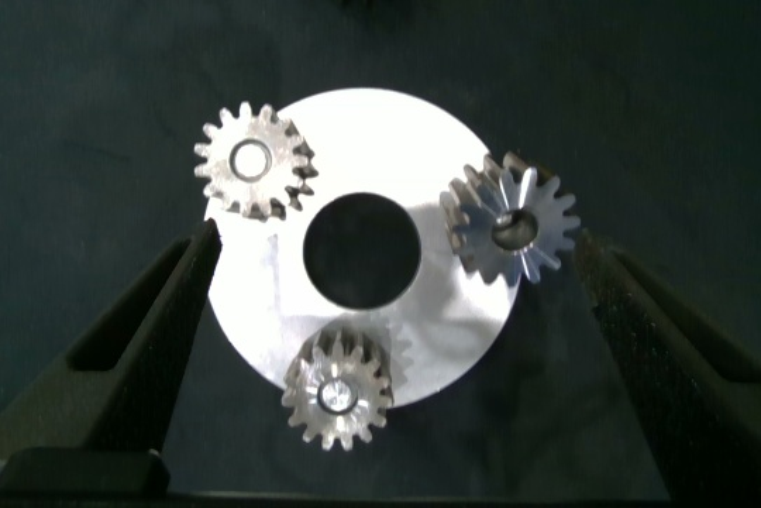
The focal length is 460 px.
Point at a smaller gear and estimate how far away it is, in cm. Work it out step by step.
Location: (257, 170)
Endpoints: (224, 208), (285, 120)
Size in pixels = √((285 − 224)² + (208 − 120)²) = 107 px
Physical size ≈ 3.9 cm
Distance = focal length × physical size / size in pixels = 460 × 3.9 / 107 = 16.8 cm
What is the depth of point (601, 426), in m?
0.207
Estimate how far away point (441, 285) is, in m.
0.197
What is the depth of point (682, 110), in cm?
20.1
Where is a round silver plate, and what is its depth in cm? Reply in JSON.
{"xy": [392, 147], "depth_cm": 19.4}
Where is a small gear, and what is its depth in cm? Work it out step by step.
Location: (510, 223)
Endpoints: (449, 232), (570, 206)
Size in pixels = √((570 − 449)² + (232 − 206)²) = 124 px
Physical size ≈ 4.0 cm
Distance = focal length × physical size / size in pixels = 460 × 4.0 / 124 = 14.8 cm
